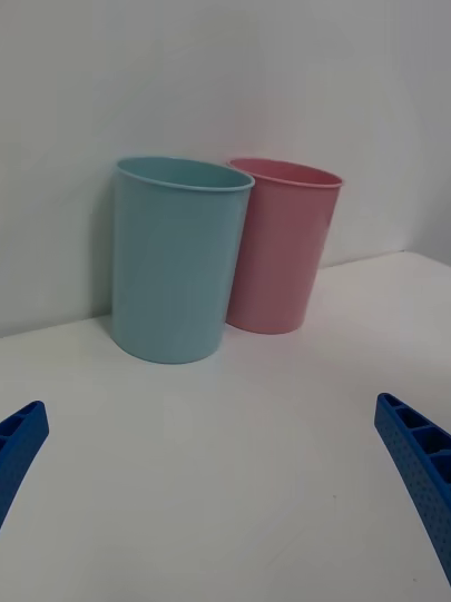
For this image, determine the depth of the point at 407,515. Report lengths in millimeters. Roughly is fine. 396
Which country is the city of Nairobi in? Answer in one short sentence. Nairobi is in Kenya.
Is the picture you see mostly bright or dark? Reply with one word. Bright
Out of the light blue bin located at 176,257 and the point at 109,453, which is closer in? point at 109,453
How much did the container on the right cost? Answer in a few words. Can't tell from the photo.
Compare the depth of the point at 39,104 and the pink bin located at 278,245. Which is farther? pink bin located at 278,245
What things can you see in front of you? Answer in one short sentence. I see a light blue container and a pink container on a white surface against a white wall, with my blue gripper fingers at the edges.
